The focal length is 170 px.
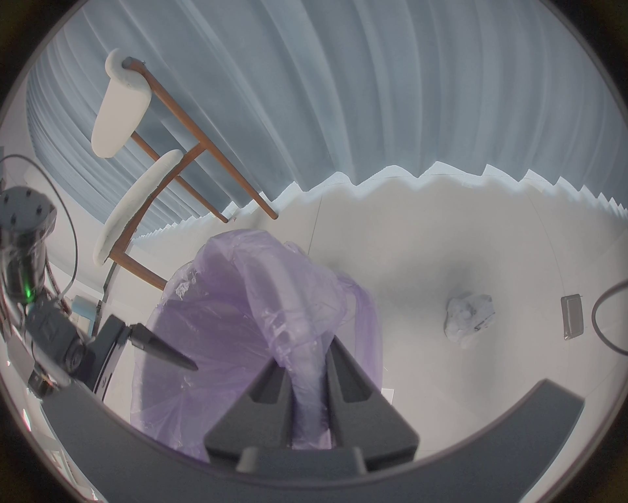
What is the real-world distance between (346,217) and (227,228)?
605mm

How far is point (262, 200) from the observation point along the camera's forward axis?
59.8cm

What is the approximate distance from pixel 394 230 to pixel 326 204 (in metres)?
0.263

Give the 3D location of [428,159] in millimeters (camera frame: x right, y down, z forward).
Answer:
(375, -303, 446)

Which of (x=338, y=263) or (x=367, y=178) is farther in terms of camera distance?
(x=367, y=178)

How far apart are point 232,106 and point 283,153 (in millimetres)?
233

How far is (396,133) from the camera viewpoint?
0.422 m

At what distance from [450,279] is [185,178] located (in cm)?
105.3

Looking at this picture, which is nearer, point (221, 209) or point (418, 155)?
point (418, 155)

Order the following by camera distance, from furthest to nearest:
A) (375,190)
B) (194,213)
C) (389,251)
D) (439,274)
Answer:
(194,213) > (375,190) > (389,251) > (439,274)

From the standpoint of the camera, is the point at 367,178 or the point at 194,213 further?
the point at 194,213

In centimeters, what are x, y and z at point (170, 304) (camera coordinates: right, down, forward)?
(-14.7, 5.4, 13.7)

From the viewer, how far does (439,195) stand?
0.450 m

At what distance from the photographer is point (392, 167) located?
56.7 cm

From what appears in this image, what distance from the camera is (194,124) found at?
0.326m

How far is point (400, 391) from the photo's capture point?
0.261 m

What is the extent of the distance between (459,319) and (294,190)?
2.360ft

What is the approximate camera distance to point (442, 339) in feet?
0.932

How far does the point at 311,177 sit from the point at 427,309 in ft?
1.828

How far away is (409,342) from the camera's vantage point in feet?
1.025

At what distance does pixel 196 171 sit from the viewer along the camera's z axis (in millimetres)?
643

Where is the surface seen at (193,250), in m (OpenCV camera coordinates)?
(-0.677, -0.009, 0.828)

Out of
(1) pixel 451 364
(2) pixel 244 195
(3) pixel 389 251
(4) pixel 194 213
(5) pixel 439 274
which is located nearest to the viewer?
(1) pixel 451 364
